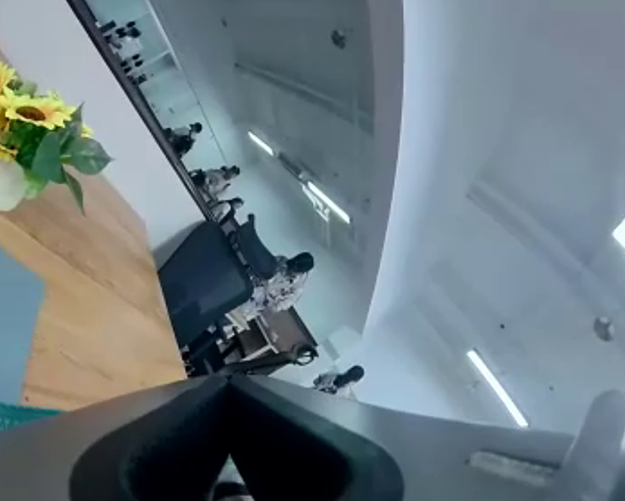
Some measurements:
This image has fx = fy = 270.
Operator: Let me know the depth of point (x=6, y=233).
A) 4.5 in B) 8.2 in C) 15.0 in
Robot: B
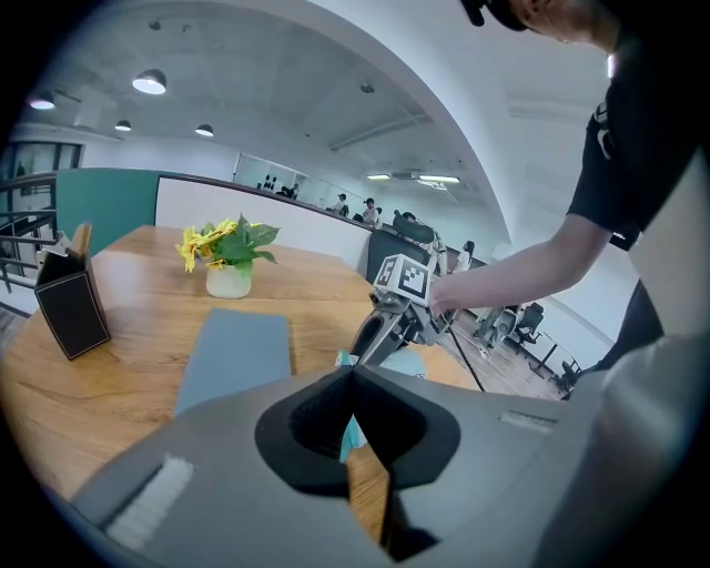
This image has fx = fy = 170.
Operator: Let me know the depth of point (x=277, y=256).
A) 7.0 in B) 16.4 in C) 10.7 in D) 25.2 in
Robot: D
